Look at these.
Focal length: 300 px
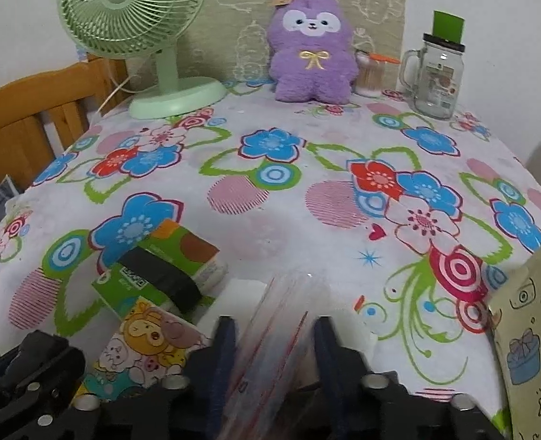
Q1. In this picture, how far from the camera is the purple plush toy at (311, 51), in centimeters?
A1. I'd say 39.3 cm.

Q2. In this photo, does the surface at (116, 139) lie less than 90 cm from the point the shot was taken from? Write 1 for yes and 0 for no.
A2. 1

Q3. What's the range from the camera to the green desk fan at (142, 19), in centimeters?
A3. It's 28.5 cm away.

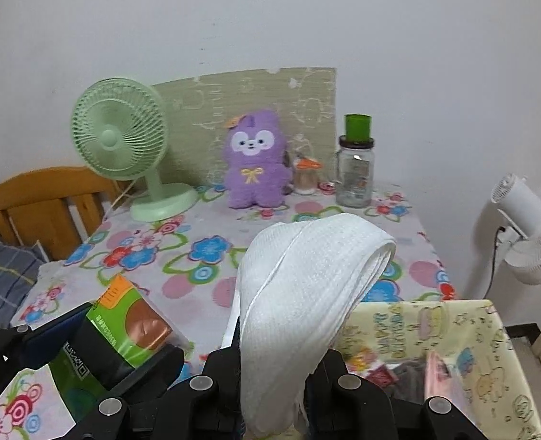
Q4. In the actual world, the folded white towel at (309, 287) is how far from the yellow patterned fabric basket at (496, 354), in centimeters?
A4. The distance is about 23.3 cm.

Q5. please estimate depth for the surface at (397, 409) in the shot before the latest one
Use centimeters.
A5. I'd say 5.9 cm.

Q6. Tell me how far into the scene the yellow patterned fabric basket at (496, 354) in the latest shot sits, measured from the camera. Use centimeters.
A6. Somewhere near 18.1 cm.

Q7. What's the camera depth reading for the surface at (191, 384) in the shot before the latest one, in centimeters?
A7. It's roughly 7.3 cm from the lens.

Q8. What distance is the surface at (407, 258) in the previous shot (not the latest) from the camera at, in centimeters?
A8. Somewhere near 19.7 cm.

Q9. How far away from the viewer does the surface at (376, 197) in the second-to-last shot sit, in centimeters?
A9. The surface at (376, 197) in the second-to-last shot sits about 25.1 cm away.

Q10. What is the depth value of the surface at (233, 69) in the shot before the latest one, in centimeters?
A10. Its depth is about 53.6 cm.

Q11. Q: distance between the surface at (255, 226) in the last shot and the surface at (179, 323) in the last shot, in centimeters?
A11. They're about 24.8 cm apart.

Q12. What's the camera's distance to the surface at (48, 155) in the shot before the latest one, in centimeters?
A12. 63.9 cm or so.

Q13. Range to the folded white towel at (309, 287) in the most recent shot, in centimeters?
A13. The depth is 7.8 cm.

